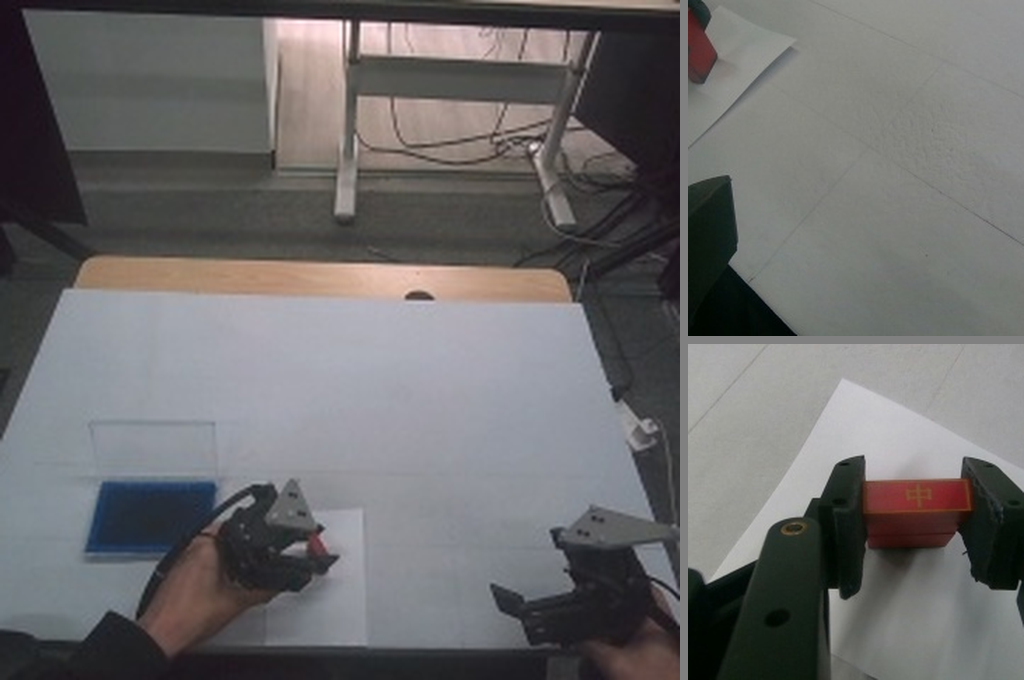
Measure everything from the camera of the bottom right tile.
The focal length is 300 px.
the surface at (801, 533) depth (from camera) ... 8cm
the surface at (710, 395) farther than the red block at pixel (916, 514) by ... 6cm
the surface at (768, 365) distance from viewpoint ... 16cm
